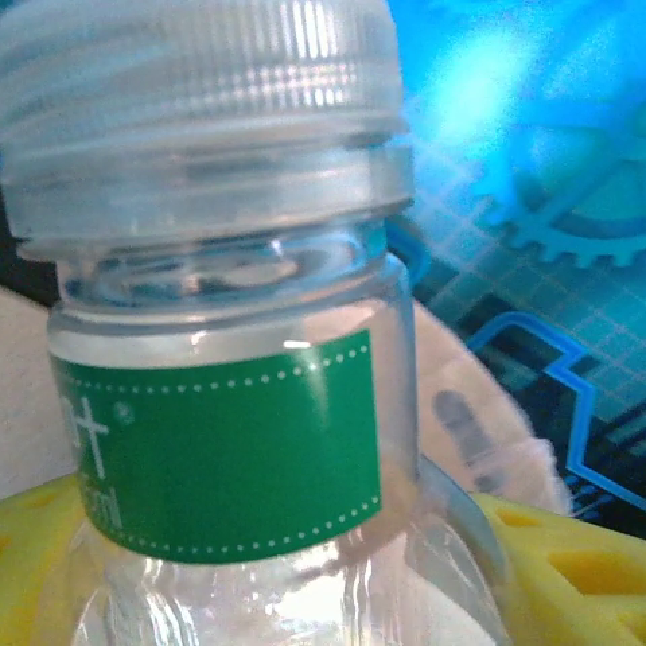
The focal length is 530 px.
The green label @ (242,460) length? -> 4.2 cm
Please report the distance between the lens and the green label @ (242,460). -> 6.5 cm
